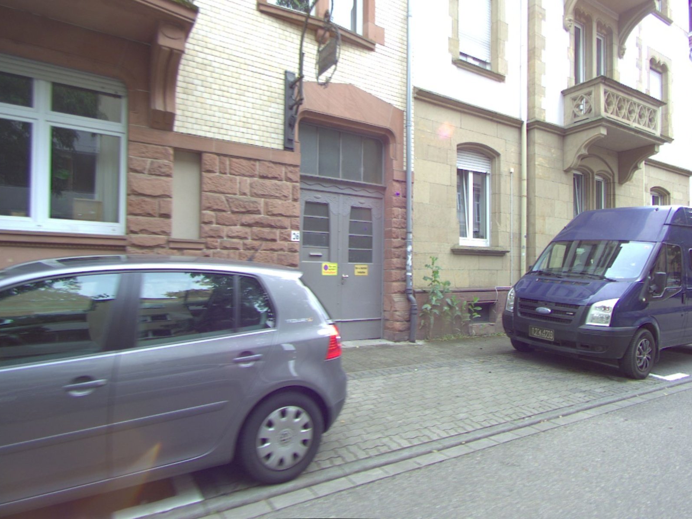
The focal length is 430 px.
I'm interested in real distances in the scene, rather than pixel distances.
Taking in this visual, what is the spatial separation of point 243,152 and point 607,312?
5.54 metres

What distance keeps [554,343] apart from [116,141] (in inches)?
265

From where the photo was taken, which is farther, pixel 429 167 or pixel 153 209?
pixel 429 167

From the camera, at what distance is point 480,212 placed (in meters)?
9.77

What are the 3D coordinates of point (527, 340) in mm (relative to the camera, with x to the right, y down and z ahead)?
(2804, 1209, 6718)

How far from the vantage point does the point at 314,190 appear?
284 inches

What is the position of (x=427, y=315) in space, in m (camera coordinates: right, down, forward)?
(1.52, 1.01, 8.08)

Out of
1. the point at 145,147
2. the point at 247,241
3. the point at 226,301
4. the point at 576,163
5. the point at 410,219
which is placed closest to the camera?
the point at 226,301

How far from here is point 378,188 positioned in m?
7.92

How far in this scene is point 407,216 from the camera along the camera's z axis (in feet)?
25.9

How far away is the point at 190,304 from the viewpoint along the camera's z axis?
3982 mm

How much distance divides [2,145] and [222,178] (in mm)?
6496

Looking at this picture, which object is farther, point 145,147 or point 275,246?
point 275,246

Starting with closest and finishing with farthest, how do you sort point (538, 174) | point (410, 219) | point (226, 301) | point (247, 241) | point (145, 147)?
point (226, 301) → point (145, 147) → point (247, 241) → point (410, 219) → point (538, 174)

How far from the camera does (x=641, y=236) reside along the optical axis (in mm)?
6657

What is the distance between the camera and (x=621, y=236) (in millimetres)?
6844

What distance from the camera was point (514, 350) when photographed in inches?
290

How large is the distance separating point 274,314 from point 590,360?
6.13m

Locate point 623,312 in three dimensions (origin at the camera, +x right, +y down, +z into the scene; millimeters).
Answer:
(3782, 688, 5975)

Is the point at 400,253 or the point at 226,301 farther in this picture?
the point at 400,253

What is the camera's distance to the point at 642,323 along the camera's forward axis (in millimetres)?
6452

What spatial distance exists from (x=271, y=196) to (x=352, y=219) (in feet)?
9.89

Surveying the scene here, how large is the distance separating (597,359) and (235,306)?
6437mm
